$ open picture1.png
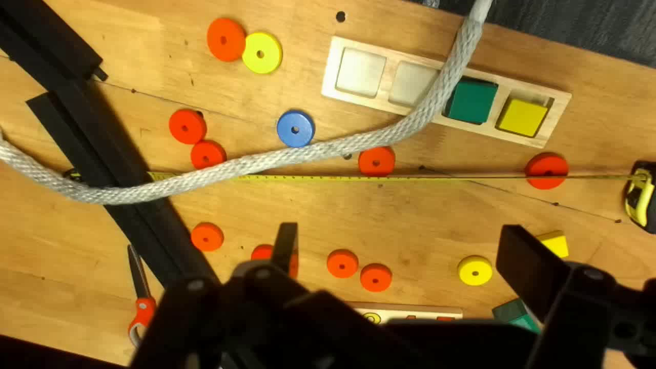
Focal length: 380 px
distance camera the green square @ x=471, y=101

approximately 32.6 centimeters

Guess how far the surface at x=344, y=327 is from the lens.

approximately 8.5 centimeters

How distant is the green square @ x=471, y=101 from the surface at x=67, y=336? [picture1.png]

approximately 65.6 centimeters

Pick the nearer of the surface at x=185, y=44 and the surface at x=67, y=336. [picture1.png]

the surface at x=185, y=44

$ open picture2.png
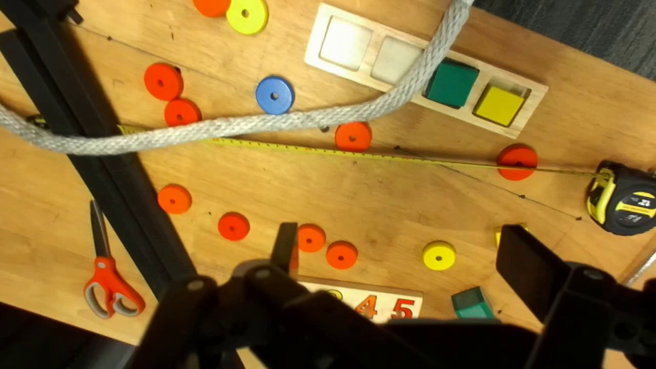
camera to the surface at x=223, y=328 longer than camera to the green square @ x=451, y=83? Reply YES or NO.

NO

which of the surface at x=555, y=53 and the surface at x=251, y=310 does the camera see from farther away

the surface at x=555, y=53

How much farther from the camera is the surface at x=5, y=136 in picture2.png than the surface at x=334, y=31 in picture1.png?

9.5 centimeters

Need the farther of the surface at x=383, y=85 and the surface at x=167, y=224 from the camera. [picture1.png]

the surface at x=167, y=224

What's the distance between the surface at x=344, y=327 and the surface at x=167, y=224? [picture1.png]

approximately 39.0 centimeters

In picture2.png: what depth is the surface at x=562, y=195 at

approximately 39.3 centimeters

